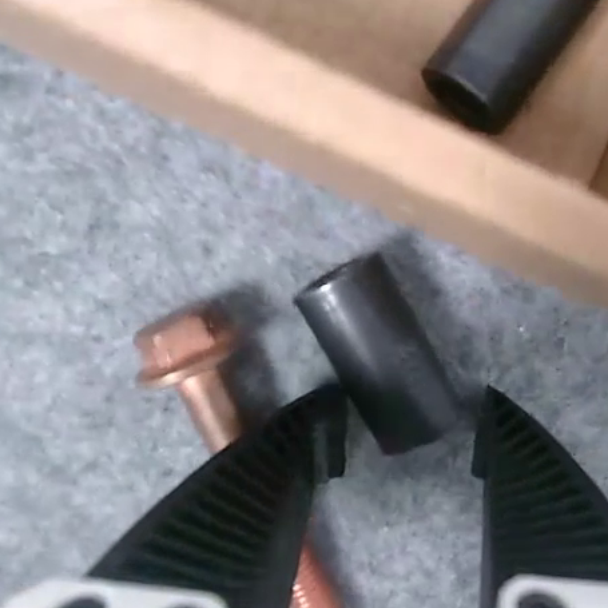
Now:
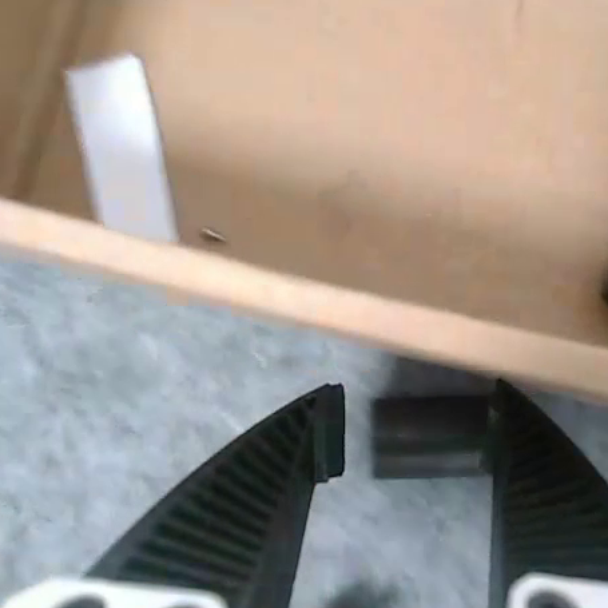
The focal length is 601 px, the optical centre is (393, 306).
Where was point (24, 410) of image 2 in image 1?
out of view
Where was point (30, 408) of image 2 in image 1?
out of view
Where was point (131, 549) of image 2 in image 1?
on the gripper
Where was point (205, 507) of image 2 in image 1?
on the gripper
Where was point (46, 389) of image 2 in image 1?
out of view
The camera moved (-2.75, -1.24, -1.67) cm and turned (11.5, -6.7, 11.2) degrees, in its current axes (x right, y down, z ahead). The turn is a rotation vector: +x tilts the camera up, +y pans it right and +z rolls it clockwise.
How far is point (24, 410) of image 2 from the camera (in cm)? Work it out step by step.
Match in image 1: out of view, so can't triangulate
Depth ≈ 13.4 cm
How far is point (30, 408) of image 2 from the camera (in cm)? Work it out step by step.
Match in image 1: out of view, so can't triangulate
Depth ≈ 13.4 cm
